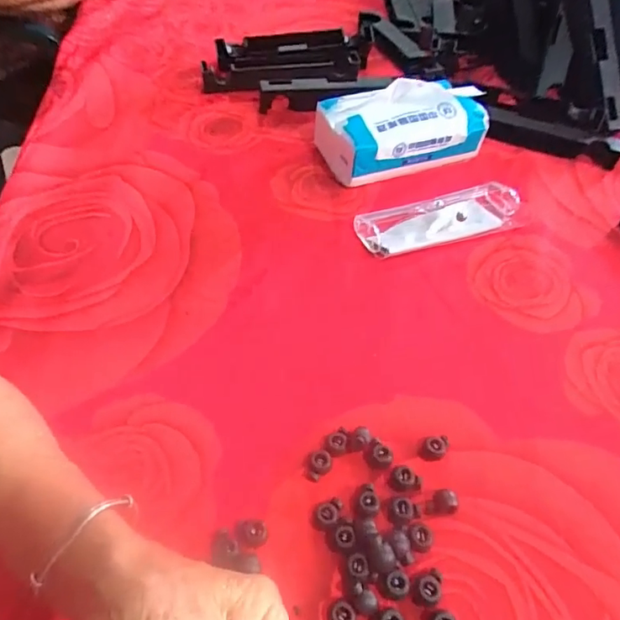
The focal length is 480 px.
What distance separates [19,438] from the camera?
0.27 metres

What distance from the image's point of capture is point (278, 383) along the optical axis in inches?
13.82

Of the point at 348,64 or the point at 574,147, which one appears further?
the point at 348,64

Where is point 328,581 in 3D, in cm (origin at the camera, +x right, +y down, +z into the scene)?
(1.0, 15.3, 27.1)

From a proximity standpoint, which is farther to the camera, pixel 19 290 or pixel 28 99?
pixel 28 99

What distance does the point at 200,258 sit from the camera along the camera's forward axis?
427 mm

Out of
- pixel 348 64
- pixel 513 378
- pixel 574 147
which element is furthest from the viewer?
pixel 348 64

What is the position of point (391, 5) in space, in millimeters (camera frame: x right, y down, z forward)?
(130, -484, 775)

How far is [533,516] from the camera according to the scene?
0.963 ft

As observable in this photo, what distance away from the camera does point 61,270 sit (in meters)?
0.40

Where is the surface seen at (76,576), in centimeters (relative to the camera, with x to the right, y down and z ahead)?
(-10.6, 12.1, 21.9)

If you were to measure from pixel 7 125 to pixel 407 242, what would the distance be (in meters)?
0.81

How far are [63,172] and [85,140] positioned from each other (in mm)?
59

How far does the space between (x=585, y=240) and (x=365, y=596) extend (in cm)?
37.1

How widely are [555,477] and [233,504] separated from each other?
20.6cm

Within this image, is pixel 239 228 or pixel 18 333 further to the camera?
pixel 239 228

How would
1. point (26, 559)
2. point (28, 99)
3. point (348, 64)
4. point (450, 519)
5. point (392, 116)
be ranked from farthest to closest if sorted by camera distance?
point (28, 99)
point (348, 64)
point (392, 116)
point (450, 519)
point (26, 559)

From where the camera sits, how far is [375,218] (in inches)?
17.47

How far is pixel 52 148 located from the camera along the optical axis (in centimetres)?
50.7

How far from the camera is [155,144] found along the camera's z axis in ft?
1.73

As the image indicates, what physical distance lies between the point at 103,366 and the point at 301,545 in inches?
7.42

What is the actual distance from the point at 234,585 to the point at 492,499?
16.8cm

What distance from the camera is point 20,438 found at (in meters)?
0.27
